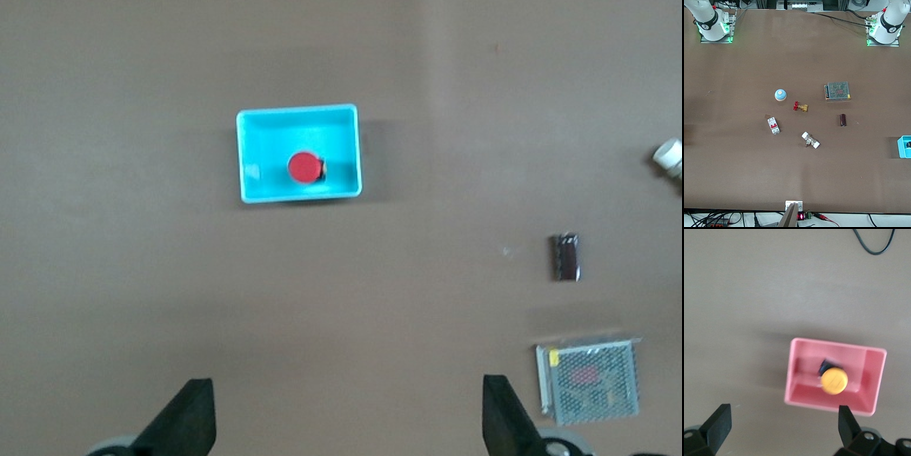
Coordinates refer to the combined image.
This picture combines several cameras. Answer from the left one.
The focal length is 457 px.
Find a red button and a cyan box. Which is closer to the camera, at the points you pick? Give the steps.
Red button: at (307, 166), depth ≈ 53.4 cm
Cyan box: at (254, 157), depth ≈ 59.0 cm
Comparison: 53.4 < 59.0
Answer: red button
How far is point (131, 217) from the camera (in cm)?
61.0
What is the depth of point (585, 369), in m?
0.61
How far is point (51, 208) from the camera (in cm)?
60.7
